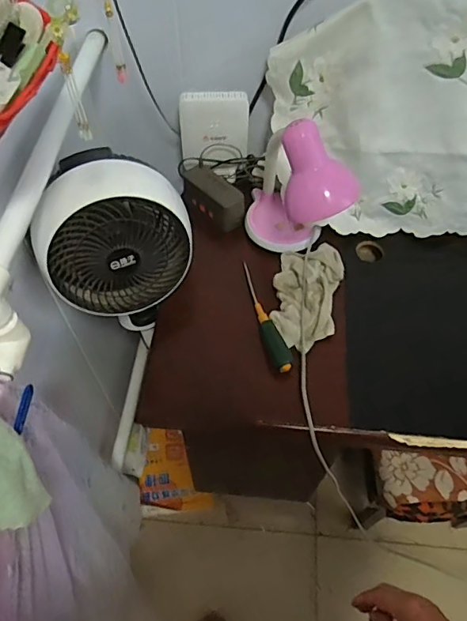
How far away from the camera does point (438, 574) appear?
51.10 inches

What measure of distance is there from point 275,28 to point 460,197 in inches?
17.74

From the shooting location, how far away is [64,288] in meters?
0.746

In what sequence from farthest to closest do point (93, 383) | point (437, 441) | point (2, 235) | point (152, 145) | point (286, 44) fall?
point (93, 383) → point (152, 145) → point (286, 44) → point (437, 441) → point (2, 235)

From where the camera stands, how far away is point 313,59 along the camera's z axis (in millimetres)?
811

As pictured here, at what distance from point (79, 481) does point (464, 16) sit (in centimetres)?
95.9

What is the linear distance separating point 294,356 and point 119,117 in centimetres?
63.6

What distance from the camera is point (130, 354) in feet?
4.424

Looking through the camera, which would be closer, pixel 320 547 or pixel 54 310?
pixel 54 310

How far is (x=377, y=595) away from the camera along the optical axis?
0.563 metres

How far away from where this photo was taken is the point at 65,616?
2.380ft

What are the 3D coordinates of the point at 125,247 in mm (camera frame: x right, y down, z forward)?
(-165, -96, 727)

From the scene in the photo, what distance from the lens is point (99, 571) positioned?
88.1 cm

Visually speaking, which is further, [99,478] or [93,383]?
[93,383]

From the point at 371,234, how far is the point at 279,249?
0.189m

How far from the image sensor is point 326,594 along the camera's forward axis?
4.018 feet

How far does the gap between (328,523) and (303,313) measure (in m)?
0.832

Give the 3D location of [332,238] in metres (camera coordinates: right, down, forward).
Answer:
(0.186, -0.134, 0.892)

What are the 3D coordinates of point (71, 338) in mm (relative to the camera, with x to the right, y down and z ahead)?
(-330, 57, 972)

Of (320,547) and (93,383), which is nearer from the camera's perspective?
(93,383)

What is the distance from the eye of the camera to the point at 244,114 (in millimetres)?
899

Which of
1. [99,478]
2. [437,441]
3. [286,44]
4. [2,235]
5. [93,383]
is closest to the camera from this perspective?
[2,235]

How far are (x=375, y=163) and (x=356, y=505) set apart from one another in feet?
3.346
